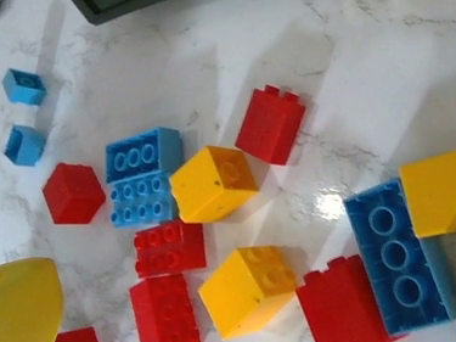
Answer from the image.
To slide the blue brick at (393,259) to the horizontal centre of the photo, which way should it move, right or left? left
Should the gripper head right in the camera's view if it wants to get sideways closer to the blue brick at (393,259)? yes
